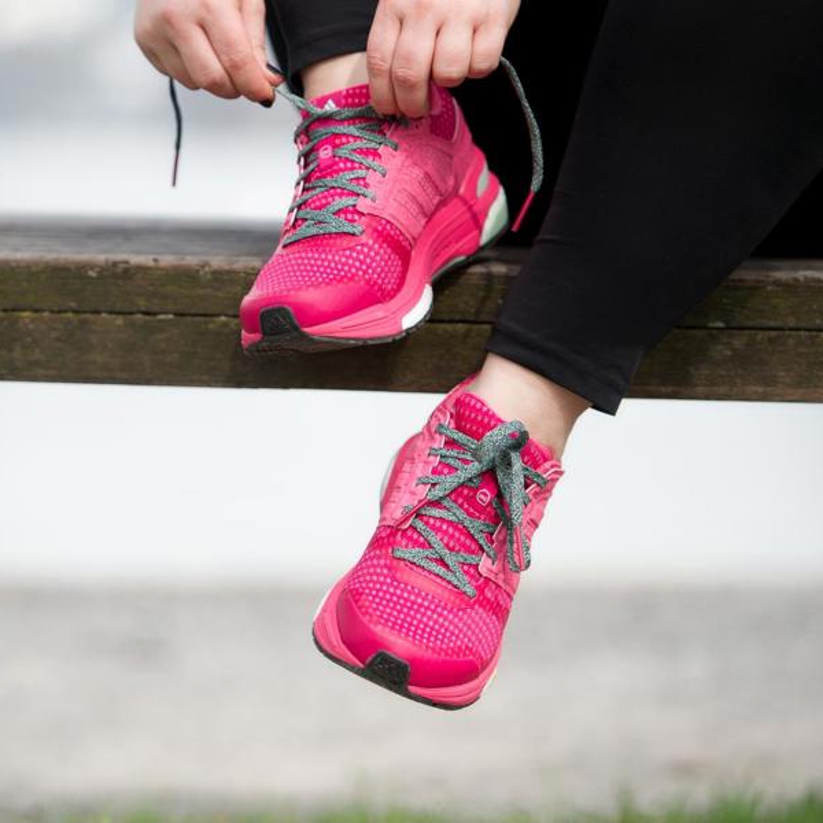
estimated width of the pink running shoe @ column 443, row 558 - 0.1 m
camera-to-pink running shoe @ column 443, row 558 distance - 1.5 m
